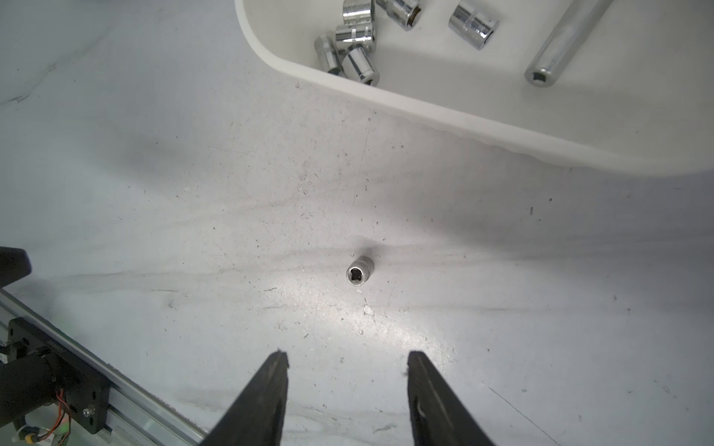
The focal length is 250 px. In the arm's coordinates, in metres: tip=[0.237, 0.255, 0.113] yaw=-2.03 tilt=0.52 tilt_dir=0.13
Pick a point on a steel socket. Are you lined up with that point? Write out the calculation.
Steel socket: pixel (469, 22)
Where the gripper would land: (389, 289)
Offset right in the image ≈ 0.050 m
Offset up in the image ≈ 0.167 m
Image right, in the arm's axes = (cos(yaw), sin(yaw)) = (cos(-2.03), sin(-2.03)) = (-0.443, -0.896)
Image up, in the arm's axes = (-sin(yaw), cos(yaw)) = (0.896, -0.443)
Move = offset right · image right + offset up · image up = 0.050 · (-0.443, -0.896) + 0.167 · (0.896, -0.443) = (0.127, -0.119) m
New position = tip + move = (0.237, 0.255) + (0.127, -0.119) = (0.364, 0.136) m
Distance to move = √(0.127² + (-0.119)²) = 0.174 m
Lined up (within 0.02 m)? 0.174 ≥ 0.02, so no
